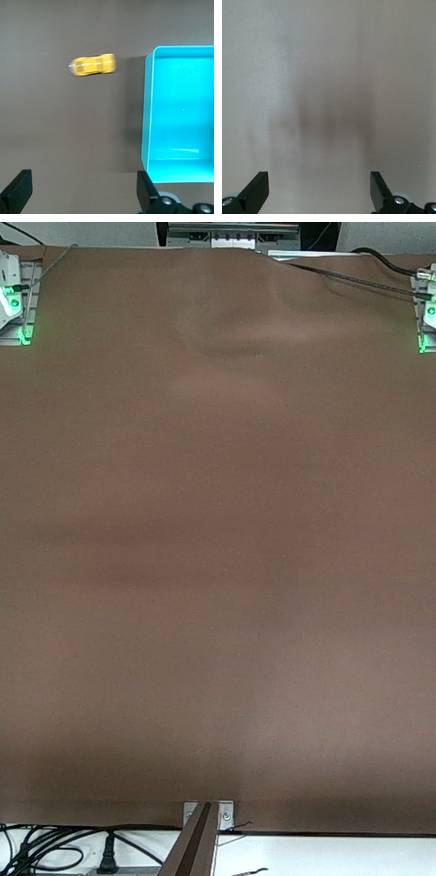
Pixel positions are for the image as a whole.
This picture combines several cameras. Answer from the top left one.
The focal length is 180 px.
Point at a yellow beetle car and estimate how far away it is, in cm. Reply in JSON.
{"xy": [92, 66], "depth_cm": 47.7}
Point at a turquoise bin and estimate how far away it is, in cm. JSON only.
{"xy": [149, 118], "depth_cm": 42.5}
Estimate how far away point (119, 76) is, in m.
0.487
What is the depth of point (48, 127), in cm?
51.8
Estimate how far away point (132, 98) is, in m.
0.498
